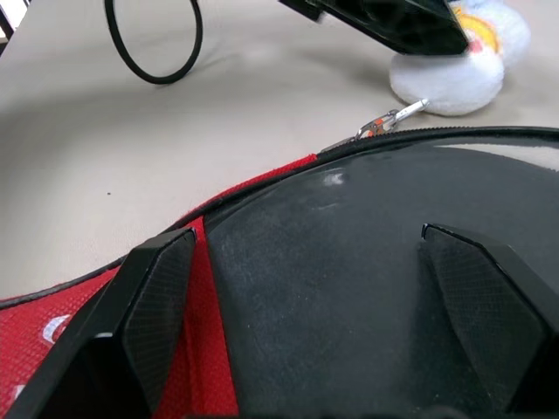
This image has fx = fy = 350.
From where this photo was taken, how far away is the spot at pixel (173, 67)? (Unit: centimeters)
About 22.7cm
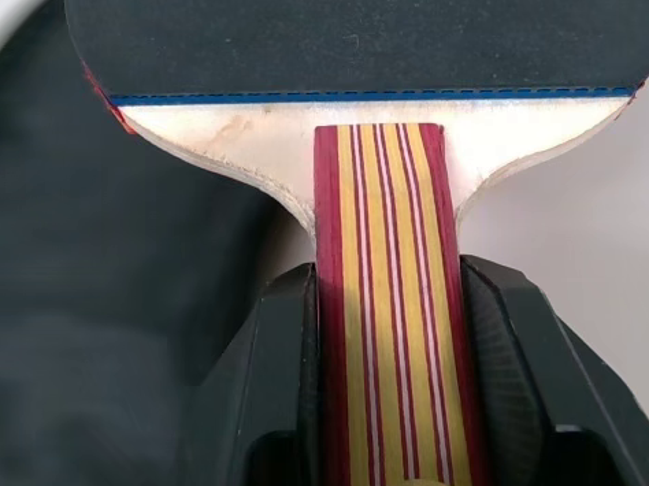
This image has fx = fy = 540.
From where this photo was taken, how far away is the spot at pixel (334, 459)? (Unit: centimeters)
About 7.6cm
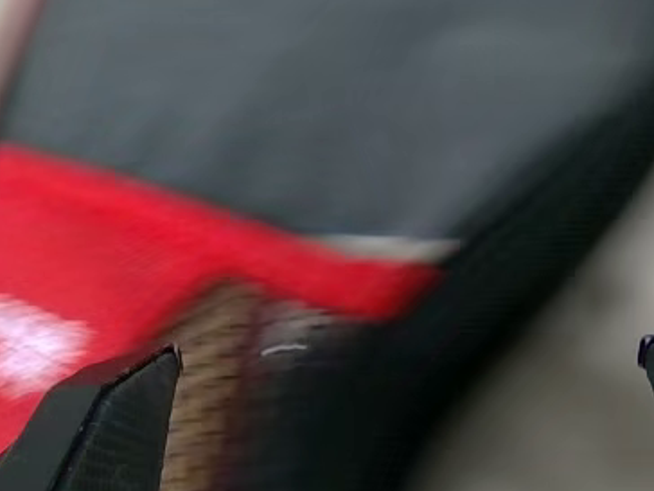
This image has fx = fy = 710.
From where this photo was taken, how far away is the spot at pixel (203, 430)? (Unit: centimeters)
About 11.4cm
